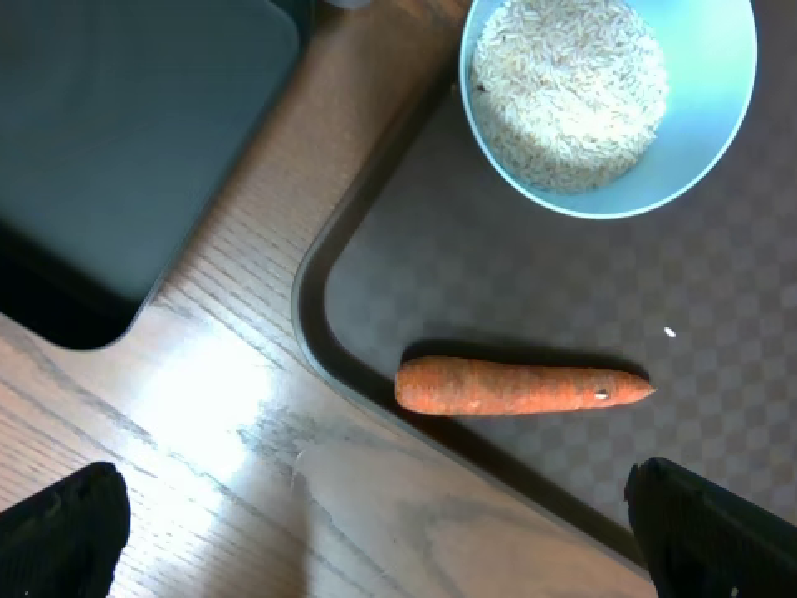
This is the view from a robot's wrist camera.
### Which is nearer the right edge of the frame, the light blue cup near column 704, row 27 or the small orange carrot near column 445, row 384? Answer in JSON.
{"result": "the light blue cup"}

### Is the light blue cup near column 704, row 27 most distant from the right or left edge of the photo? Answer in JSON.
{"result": "left"}

